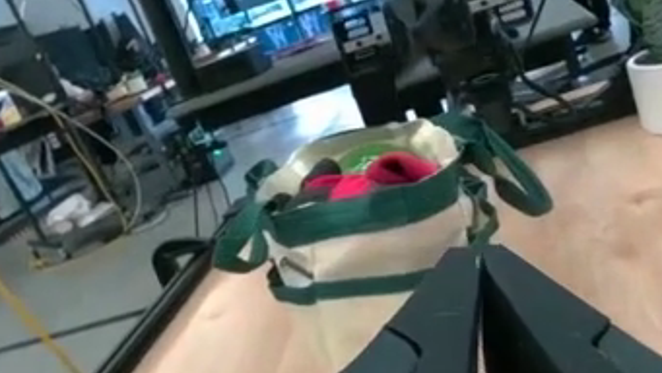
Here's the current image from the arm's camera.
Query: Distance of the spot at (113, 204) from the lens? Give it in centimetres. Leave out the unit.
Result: 459.7
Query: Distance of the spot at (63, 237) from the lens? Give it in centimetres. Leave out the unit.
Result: 453.0
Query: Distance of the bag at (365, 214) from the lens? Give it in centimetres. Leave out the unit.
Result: 31.3
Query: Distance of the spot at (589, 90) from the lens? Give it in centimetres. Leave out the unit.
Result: 76.9
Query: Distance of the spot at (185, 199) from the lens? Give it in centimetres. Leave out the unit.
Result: 480.3
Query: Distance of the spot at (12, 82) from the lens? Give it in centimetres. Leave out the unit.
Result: 433.7
